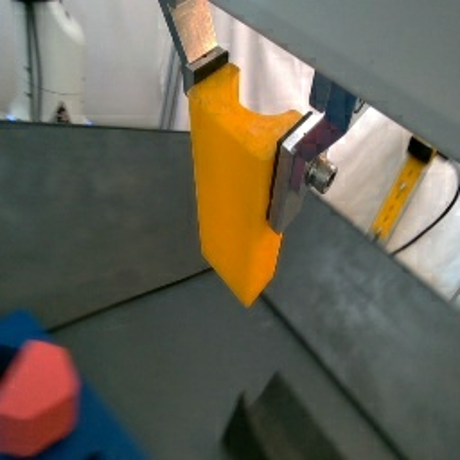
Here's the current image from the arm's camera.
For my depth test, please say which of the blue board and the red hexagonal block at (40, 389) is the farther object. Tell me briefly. The blue board, by depth.
